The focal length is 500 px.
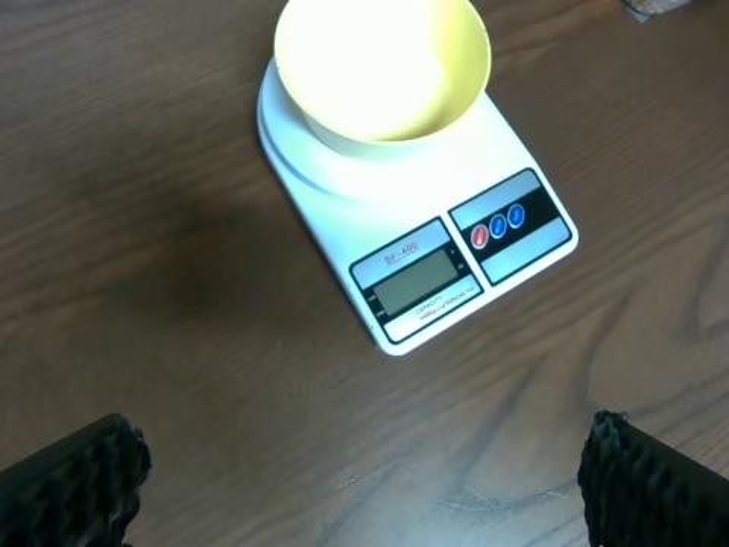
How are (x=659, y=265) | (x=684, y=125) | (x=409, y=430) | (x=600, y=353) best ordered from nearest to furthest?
(x=409, y=430), (x=600, y=353), (x=659, y=265), (x=684, y=125)

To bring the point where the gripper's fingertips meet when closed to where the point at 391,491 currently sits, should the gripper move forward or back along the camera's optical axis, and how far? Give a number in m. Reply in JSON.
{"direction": "forward", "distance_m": 0.188}

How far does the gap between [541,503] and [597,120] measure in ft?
0.884

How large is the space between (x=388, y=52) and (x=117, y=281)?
220 millimetres

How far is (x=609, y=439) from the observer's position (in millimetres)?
92

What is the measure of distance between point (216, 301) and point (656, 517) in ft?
0.878

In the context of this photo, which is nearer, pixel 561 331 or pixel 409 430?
pixel 409 430

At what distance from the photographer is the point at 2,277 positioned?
0.302 m

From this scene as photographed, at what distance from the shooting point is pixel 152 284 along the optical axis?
30.7 centimetres

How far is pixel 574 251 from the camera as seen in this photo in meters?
0.332

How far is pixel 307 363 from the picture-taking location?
0.300 meters

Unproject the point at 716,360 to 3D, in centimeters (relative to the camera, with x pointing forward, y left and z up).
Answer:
(31.8, -23.0, -5.7)

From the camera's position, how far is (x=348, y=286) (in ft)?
0.968

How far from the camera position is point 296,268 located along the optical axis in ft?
1.037

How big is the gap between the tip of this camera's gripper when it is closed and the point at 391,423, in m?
0.206

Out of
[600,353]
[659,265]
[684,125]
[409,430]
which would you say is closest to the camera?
[409,430]

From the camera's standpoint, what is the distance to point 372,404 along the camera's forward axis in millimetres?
295

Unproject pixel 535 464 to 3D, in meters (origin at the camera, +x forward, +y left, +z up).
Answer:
(0.292, -0.102, -0.114)

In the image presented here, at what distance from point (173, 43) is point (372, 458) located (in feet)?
1.043

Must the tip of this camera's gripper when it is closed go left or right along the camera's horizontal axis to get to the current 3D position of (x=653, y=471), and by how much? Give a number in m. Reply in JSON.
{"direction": "right", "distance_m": 0.047}

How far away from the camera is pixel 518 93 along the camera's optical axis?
14.38 inches

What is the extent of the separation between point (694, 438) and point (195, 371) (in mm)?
311

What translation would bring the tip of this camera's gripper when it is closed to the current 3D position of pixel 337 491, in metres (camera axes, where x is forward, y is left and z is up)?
(0.186, 0.015, -0.091)

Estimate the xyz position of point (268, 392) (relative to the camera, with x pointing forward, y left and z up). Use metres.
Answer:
(0.294, 0.057, -0.071)

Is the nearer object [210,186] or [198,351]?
[198,351]

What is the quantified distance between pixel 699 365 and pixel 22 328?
1.392 ft
